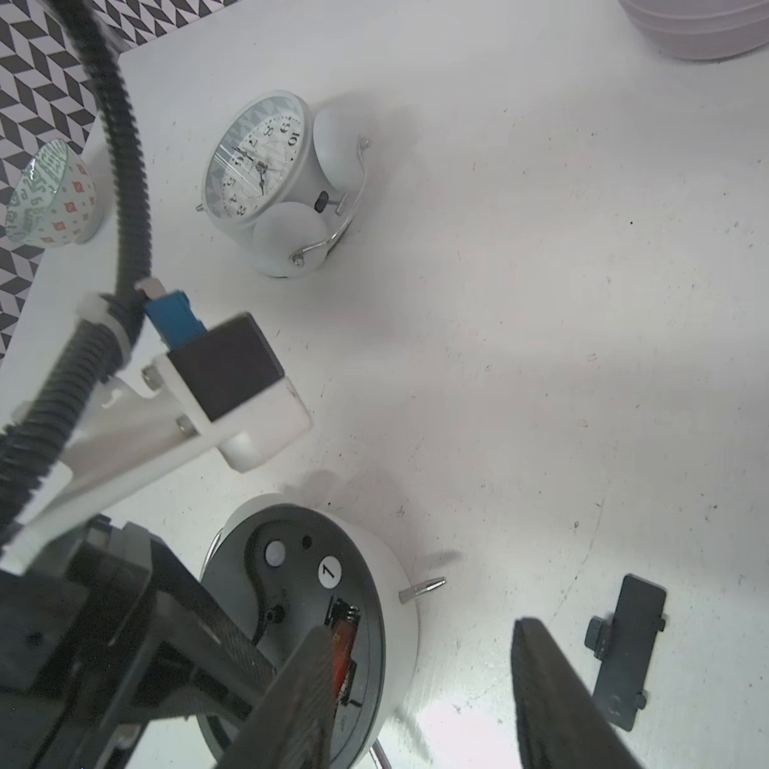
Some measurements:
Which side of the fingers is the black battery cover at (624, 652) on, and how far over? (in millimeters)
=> Right 95 mm.
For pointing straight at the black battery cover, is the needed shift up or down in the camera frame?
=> Down.
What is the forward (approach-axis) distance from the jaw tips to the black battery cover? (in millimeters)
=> Around 55 mm.
